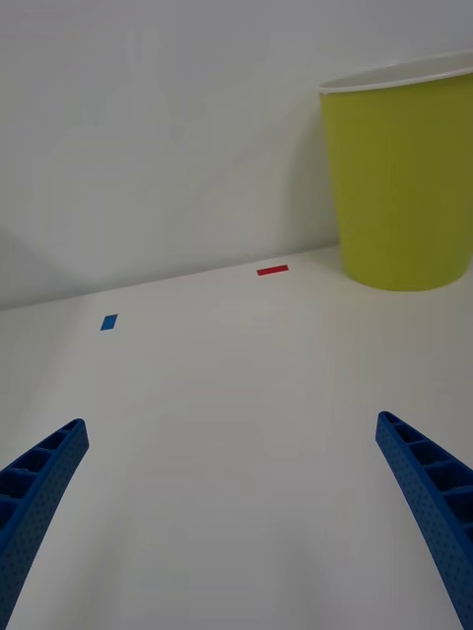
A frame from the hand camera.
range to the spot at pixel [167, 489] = 30.1 cm
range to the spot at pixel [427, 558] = 23.0 cm
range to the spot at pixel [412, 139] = 35.9 cm
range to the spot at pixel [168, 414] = 37.3 cm
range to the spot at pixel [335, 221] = 59.2 cm
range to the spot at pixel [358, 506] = 26.4 cm
